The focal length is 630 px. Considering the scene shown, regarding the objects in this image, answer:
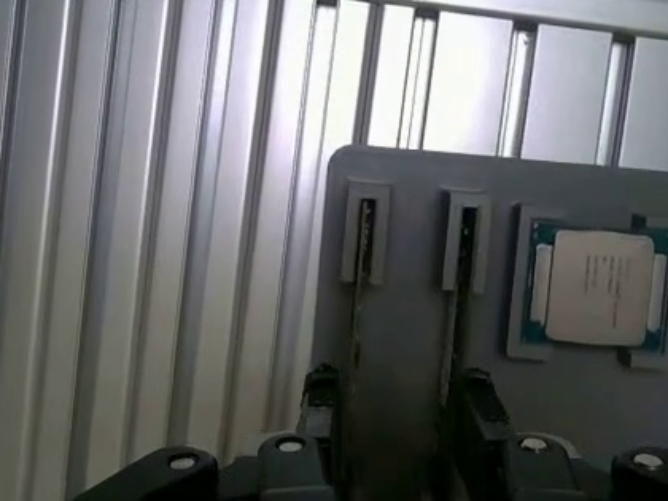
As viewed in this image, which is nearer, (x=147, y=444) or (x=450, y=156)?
(x=450, y=156)

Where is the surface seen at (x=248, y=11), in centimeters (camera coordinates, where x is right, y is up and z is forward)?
(-3.3, 9.4, 24.1)

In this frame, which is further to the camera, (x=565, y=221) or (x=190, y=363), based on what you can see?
(x=190, y=363)

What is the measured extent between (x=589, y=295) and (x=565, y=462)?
0.461 ft

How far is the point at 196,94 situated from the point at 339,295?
9.7 cm

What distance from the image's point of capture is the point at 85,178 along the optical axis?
0.249 m

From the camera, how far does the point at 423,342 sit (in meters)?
0.246

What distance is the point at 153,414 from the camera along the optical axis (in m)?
0.258

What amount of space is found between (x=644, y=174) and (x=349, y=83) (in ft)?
0.393

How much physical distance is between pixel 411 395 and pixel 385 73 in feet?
0.413

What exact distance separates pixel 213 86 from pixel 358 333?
112mm

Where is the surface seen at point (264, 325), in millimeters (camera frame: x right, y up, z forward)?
(-27, -30, 253)

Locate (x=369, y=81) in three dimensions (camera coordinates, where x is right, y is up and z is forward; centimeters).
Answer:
(1.4, 6.6, 24.2)

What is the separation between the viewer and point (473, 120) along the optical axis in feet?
0.793

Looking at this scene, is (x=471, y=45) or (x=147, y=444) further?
(x=147, y=444)

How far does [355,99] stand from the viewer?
243 mm

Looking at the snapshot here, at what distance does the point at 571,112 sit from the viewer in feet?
0.787

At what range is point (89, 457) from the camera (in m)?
0.261

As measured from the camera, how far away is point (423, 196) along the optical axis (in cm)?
24.0

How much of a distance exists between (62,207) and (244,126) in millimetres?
80

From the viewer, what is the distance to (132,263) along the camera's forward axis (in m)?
0.252
